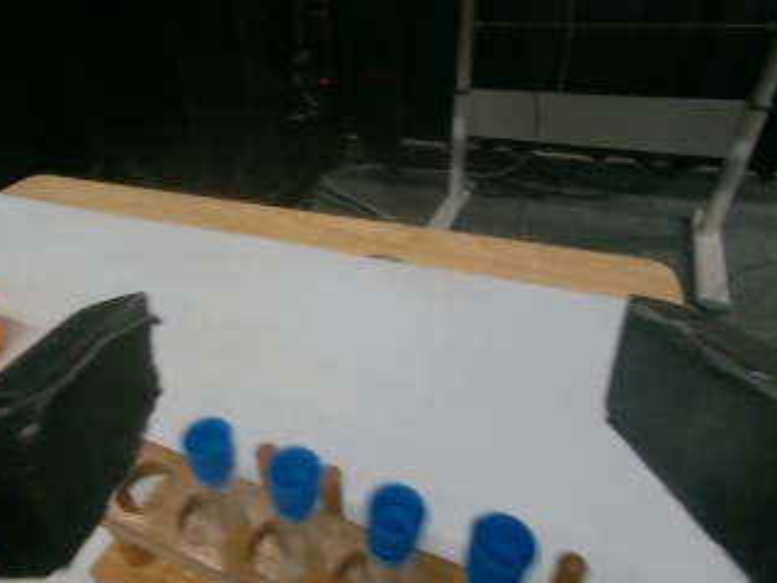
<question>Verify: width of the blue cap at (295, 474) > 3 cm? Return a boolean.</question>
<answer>false</answer>
